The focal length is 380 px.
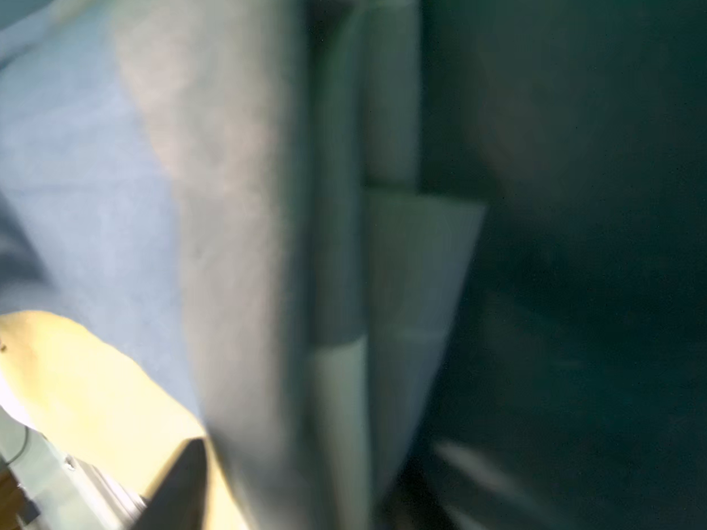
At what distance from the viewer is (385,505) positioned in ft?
0.276

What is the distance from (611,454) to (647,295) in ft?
0.088

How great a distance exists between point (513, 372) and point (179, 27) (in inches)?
3.06

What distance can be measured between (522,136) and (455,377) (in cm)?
4.3

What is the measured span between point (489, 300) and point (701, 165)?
0.099ft

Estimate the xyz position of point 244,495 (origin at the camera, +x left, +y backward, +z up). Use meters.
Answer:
(0.023, -0.077, -0.045)

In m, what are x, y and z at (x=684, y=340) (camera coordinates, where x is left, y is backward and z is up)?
(-0.044, -0.063, -0.010)

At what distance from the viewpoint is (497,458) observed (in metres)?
0.084

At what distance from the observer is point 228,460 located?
78mm

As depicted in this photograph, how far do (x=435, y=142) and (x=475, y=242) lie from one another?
0.017 m

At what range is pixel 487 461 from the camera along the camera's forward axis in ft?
0.278

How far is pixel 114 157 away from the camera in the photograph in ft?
0.211

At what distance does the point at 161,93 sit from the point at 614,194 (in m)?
0.068

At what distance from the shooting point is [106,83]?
59 mm

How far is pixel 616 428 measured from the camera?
0.071m

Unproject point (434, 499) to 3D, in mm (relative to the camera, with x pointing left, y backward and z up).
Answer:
(-14, -78, -41)

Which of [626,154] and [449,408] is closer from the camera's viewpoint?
[626,154]

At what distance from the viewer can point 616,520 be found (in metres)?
0.077

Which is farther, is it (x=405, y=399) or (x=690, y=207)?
(x=405, y=399)

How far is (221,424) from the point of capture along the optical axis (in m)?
0.077

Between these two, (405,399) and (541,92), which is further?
(405,399)
